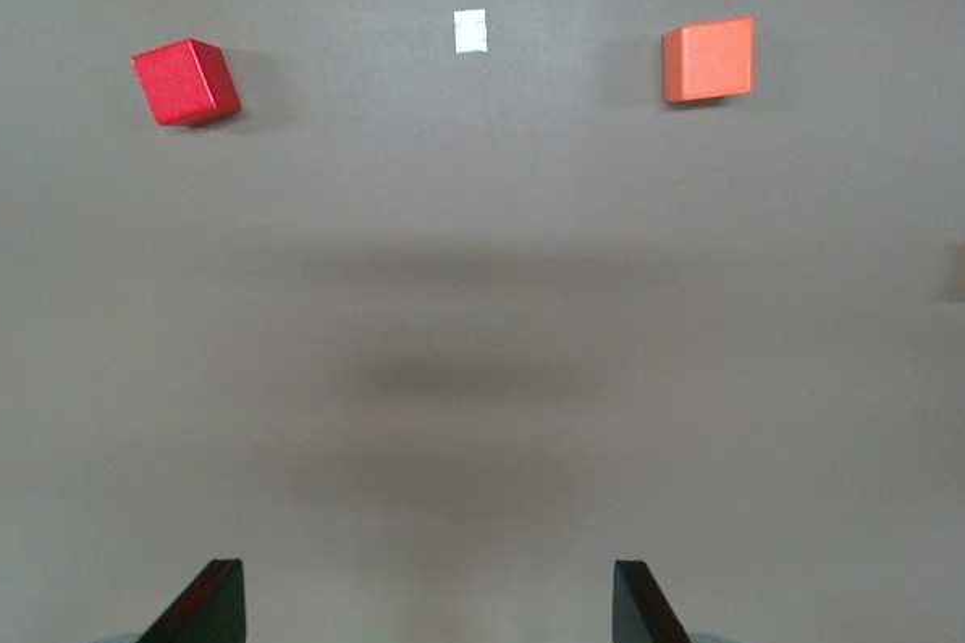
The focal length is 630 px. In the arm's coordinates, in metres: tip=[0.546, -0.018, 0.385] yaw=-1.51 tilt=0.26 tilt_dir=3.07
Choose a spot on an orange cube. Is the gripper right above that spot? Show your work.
Orange cube: pixel (708, 57)
Going straight down, the gripper lands at: (472, 254)
Gap right in the picture ~ 0.169 m
Gap up in the picture ~ 0.147 m
Picture right, in the arm's axes = (cos(yaw), sin(yaw)) = (cos(-1.51), sin(-1.51)) = (0.061, -0.998)
Picture up, in the arm's axes = (-sin(yaw), cos(yaw)) = (0.998, 0.061)
Move = gap right * picture right + gap up * picture up = 0.169 * (0.061, -0.998) + 0.147 * (0.998, 0.061) = (0.157, -0.160) m
Goal = tip + move = (0.546, -0.018) + (0.157, -0.160) = (0.703, -0.178) m
Length of the move = sqrt(0.157**2 + (-0.160)**2) = 0.224 m
Lined up (within 0.02 m)? 0.224 >= 0.02, so no
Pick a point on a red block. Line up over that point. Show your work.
Red block: pixel (183, 76)
Going straight down, the gripper lands at: (472, 254)
Gap right in the picture ~ -0.203 m
Gap up in the picture ~ 0.143 m
Picture right, in the arm's axes = (cos(yaw), sin(yaw)) = (cos(-1.51), sin(-1.51)) = (0.061, -0.998)
Picture up, in the arm's axes = (-sin(yaw), cos(yaw)) = (0.998, 0.061)
Move = gap right * picture right + gap up * picture up = -0.203 * (0.061, -0.998) + 0.143 * (0.998, 0.061) = (0.130, 0.211) m
Goal = tip + move = (0.546, -0.018) + (0.130, 0.211) = (0.676, 0.193) m
Length of the move = sqrt(0.130**2 + 0.211**2) = 0.248 m
Lined up before the move (within 0.02 m)? 0.248 >= 0.02, so no
